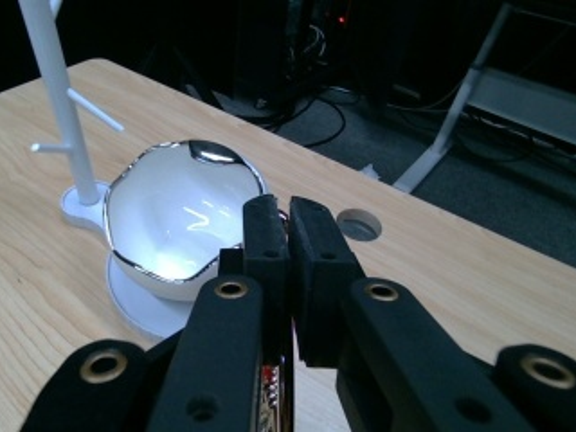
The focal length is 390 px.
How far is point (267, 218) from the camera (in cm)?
9.9
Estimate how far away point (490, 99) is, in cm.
146.2
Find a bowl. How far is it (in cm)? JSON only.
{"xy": [182, 189], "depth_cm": 36.9}
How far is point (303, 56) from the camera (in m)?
1.85
